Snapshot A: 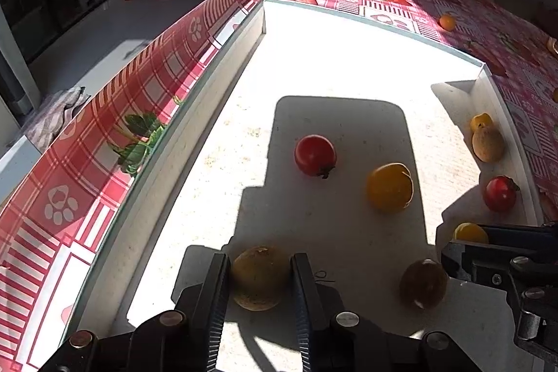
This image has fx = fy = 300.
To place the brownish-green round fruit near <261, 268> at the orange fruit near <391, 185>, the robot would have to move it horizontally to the right in the image.
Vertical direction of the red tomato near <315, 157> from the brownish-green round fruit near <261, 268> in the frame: up
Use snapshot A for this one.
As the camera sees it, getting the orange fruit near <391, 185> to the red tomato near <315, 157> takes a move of 3.5 centimetres to the left, 1.4 centimetres up and 1.1 centimetres forward.
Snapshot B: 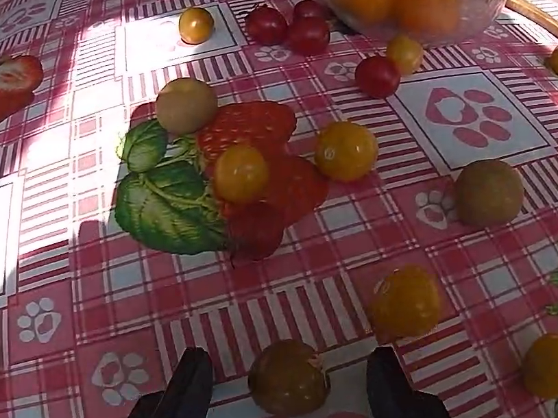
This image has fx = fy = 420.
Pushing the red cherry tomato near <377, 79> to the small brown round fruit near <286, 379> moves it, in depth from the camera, closer
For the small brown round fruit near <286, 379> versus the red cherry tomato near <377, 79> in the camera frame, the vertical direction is down.
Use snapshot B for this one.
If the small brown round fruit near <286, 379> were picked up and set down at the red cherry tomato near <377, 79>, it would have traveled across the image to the right.
